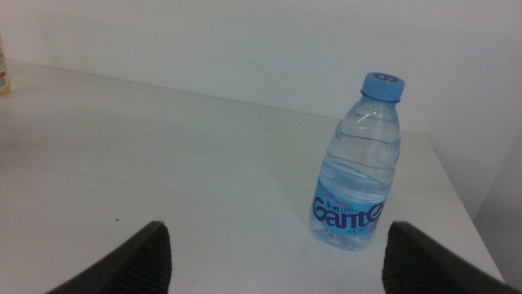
- Does the claw lie to the left of the blue cap at 383,86 here? Write 1 for yes and 0 for no.
= 1
- Does the hand show up to the left of the bottle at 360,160 in the frame? Write 1 for yes and 0 for no.
= 1
- Gripper should back off from the blue cap at 383,86. Down or up in the image?
= down
- Toward the bottle, does the blue cap at 383,86 need to move up or down in the image?
= down
- Can you tell me whether moving the gripper 0.1 m forward would leave its fingertips short of the bottle? Write 1 for yes and 0 for no.
= 1
